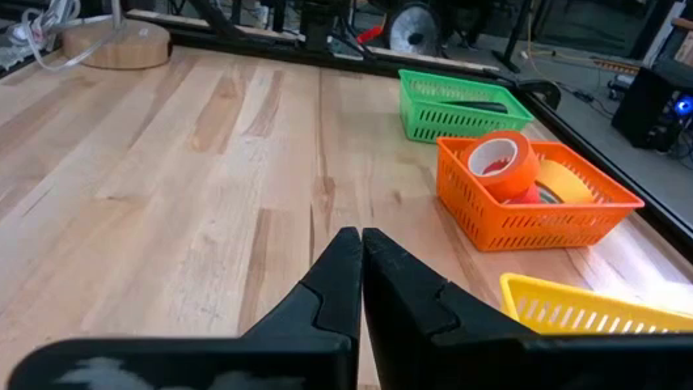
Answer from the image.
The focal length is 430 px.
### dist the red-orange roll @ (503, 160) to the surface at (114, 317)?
Around 31.3 centimetres.

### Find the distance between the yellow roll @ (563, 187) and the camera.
Around 38.6 centimetres.

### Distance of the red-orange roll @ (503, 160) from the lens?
Around 36.8 centimetres.

